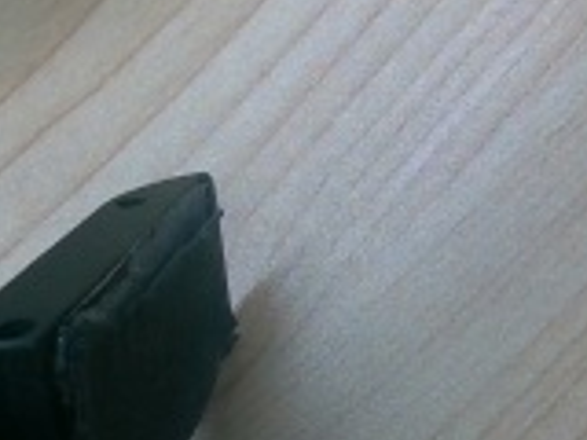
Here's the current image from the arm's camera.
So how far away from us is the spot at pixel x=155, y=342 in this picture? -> The depth of the spot at pixel x=155, y=342 is 76 mm.
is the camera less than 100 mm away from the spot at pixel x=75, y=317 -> Yes
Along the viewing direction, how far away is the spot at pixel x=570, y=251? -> The depth of the spot at pixel x=570, y=251 is 99 mm.
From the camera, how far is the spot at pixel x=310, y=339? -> The distance from the camera to the spot at pixel x=310, y=339 is 102 mm.
